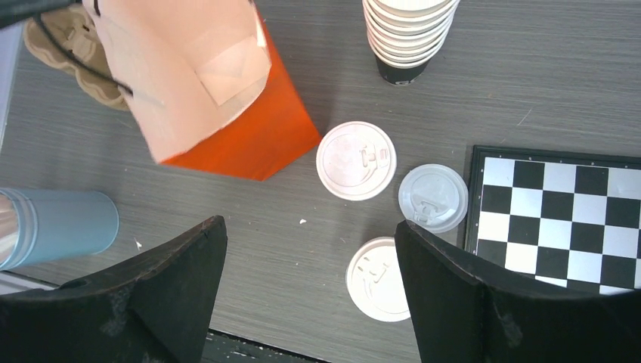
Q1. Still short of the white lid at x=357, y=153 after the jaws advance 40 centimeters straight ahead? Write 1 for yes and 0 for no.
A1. 0

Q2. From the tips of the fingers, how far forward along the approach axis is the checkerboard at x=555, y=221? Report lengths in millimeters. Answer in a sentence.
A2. Counting only the direction the gripper points, the checkerboard at x=555, y=221 is ahead of the jaw tips by 144 millimeters.

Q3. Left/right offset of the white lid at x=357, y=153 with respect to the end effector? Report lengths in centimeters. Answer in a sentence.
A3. Relative to the jaws, the side-to-side position of the white lid at x=357, y=153 is 4.8 centimeters right.

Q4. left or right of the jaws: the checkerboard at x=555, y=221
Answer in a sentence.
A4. To reach the checkerboard at x=555, y=221, the hand has to go right.

